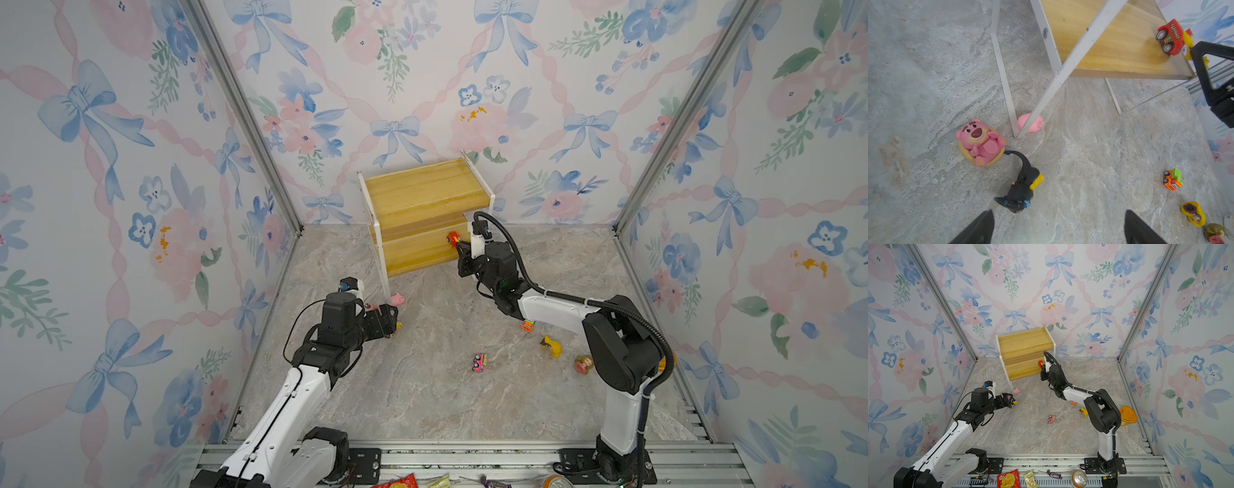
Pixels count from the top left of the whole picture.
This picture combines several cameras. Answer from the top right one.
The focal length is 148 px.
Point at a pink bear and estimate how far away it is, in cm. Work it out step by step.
Position in the image: (981, 144)
Opposite edges: (963, 128), (997, 159)
Apparent span = √((997 - 963)² + (159 - 128)²) = 46 px
True span ≈ 5.9 cm
Distance = focal length × true span / apparent span = 148 × 5.9 / 46 = 19.0 cm
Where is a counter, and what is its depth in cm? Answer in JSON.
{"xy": [1090, 158], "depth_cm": 30.7}
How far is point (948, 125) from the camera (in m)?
0.210
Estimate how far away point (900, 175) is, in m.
0.173
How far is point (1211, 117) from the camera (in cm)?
65.9
